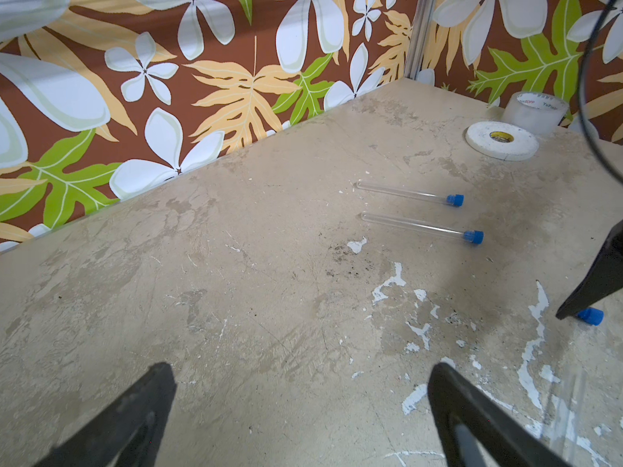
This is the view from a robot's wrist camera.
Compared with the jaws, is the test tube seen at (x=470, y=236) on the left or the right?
right

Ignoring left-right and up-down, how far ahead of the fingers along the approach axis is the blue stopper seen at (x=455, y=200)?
About 31.3 cm.

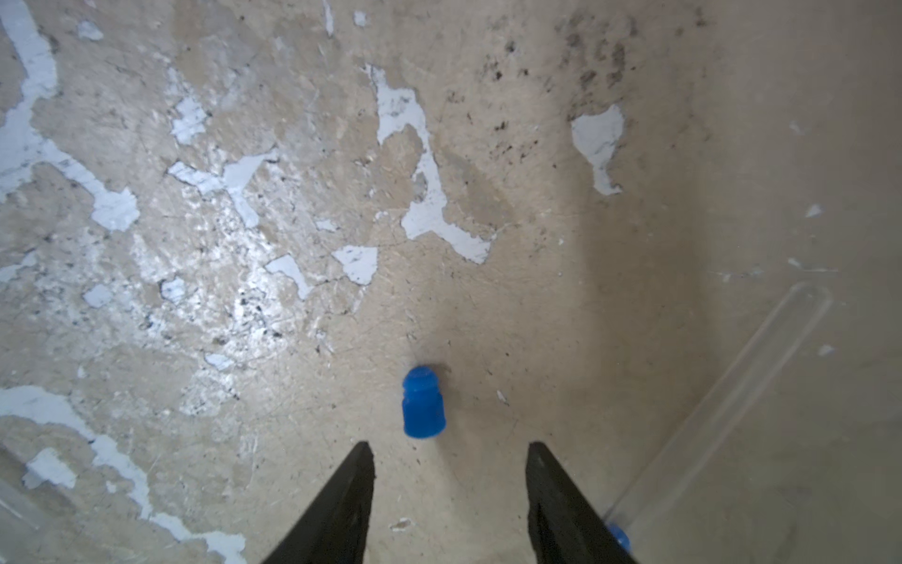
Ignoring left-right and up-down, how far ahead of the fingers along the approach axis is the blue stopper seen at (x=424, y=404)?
About 2.1 cm.

